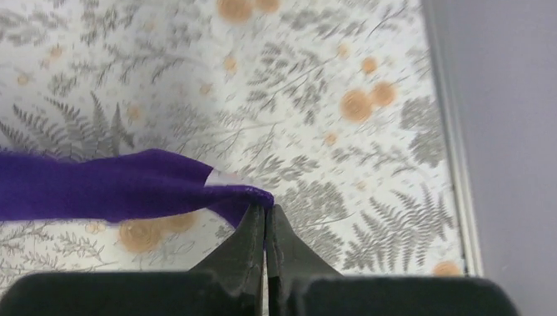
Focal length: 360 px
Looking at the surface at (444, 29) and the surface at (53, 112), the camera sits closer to the surface at (53, 112).
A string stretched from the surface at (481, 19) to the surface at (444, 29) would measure 0.04 m.
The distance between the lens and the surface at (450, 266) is 0.45 m.
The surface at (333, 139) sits 0.43 m from the camera.
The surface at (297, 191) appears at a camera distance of 0.41 m.
